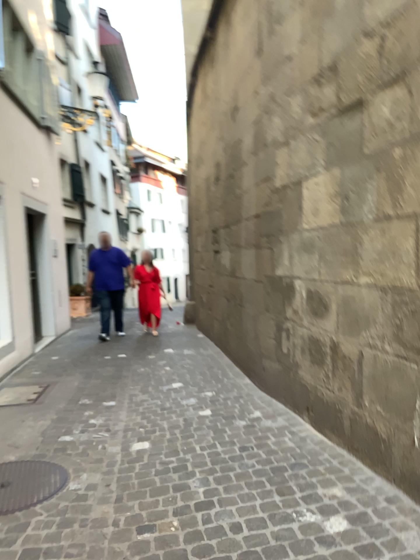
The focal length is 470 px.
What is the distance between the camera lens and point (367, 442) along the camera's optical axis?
2.63 metres

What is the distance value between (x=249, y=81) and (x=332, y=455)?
329cm

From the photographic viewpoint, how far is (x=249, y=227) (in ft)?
14.6

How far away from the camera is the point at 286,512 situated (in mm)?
2242

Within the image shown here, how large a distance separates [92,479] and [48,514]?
1.25 ft

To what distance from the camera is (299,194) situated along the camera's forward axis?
3449 millimetres

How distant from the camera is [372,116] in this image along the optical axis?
2557mm

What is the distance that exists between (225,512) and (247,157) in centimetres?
318

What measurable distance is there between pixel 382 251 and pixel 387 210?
0.71ft

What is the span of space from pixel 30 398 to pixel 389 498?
3206 mm

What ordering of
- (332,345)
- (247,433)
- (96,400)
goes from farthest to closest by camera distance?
(96,400) > (247,433) > (332,345)

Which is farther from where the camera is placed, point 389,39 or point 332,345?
point 332,345

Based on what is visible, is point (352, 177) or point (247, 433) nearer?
point (352, 177)

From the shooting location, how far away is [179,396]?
4.27 metres

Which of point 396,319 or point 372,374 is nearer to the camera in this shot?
point 396,319

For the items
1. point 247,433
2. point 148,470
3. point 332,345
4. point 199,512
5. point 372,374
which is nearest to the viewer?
point 199,512

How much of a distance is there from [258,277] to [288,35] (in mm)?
1960

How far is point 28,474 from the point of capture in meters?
2.82

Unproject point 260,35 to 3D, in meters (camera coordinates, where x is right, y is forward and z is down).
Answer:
(0.44, 4.04, -2.05)

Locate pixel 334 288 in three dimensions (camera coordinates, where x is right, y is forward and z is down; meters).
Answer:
(0.79, 2.96, 0.09)

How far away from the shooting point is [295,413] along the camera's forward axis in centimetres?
356

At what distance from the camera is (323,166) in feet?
10.2

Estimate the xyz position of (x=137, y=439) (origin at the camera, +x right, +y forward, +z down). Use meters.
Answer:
(-0.49, 3.27, 1.15)
